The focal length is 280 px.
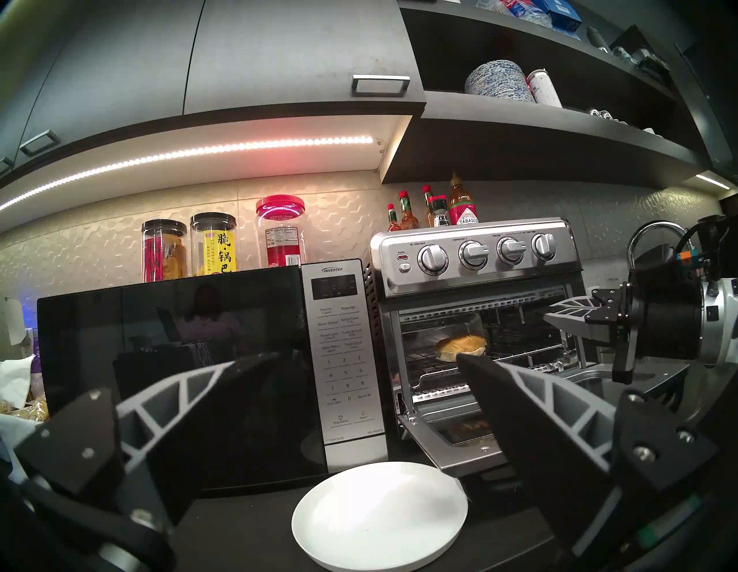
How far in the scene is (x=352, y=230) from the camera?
2.686 feet

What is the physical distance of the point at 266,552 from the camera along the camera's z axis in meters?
0.23

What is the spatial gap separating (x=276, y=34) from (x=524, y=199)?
87.2 cm

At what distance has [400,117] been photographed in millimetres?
573

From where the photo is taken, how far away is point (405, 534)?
0.24m

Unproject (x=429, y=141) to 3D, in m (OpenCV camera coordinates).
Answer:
(0.152, -0.345, 0.655)

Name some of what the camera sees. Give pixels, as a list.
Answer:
- bagel [459,347]

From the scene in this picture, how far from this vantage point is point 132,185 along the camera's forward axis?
68.2 centimetres

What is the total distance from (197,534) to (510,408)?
0.38 metres

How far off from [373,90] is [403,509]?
65.7cm

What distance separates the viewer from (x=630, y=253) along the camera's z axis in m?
0.91

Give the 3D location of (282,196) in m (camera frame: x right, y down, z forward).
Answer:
(-0.204, -0.212, 0.660)

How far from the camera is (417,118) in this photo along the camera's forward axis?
56.5cm

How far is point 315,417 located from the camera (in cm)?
36.3

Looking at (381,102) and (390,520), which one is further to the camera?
(381,102)

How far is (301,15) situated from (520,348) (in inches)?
31.95

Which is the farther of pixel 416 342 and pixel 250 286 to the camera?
pixel 416 342
